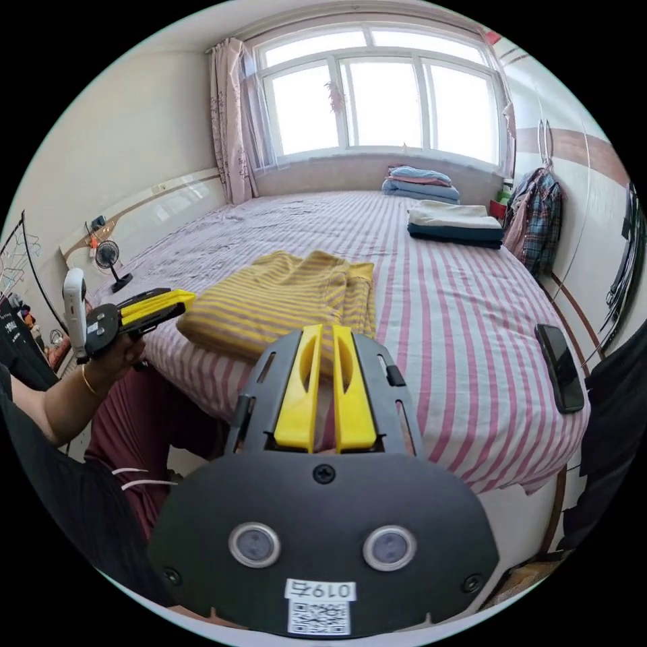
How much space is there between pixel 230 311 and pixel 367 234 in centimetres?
73.0

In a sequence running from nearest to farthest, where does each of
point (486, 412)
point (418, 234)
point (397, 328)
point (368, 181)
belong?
point (486, 412) → point (397, 328) → point (418, 234) → point (368, 181)

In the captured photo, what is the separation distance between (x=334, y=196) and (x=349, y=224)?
44.07 inches

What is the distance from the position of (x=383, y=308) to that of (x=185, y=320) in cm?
46.0

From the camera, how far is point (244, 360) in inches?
13.96

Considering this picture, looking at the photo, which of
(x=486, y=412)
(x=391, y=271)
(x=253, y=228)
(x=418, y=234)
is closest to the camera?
(x=486, y=412)

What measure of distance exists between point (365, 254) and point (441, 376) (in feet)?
1.69

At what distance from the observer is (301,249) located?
0.76m

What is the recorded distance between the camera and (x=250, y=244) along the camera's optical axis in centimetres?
91.0

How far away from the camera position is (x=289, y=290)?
43.4cm

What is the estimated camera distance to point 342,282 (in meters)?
0.43

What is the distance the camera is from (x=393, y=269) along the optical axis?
558 millimetres

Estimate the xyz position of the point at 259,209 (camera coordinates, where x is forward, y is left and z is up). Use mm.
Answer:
(1705, 704, 1260)

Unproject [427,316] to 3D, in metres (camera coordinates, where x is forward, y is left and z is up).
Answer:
(0.387, -0.228, 0.026)

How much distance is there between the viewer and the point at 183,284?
28.32 inches

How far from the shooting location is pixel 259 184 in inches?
91.98

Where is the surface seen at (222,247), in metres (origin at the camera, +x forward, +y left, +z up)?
(1.006, 0.645, 0.497)

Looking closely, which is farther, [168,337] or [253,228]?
[253,228]

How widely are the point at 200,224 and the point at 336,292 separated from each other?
7.325 ft

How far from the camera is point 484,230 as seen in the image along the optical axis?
0.57 m

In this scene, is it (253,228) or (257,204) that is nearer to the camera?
(253,228)

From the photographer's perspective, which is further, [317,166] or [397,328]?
[317,166]

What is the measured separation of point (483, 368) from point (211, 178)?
138.52 inches
